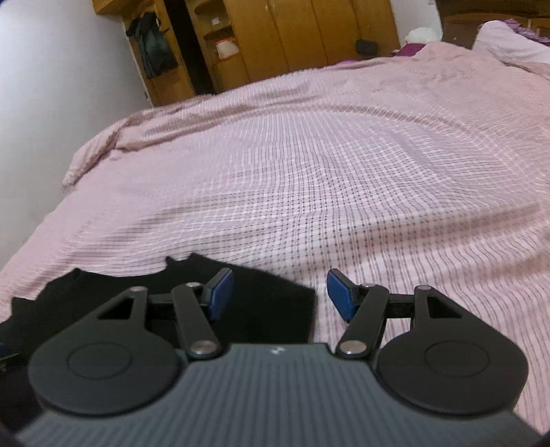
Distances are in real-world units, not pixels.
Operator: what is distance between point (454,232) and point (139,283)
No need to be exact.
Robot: Approximately 32 cm
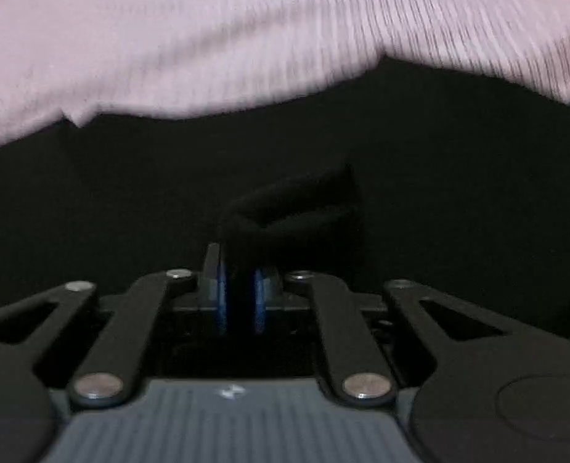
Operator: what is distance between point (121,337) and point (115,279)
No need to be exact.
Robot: Approximately 16 cm
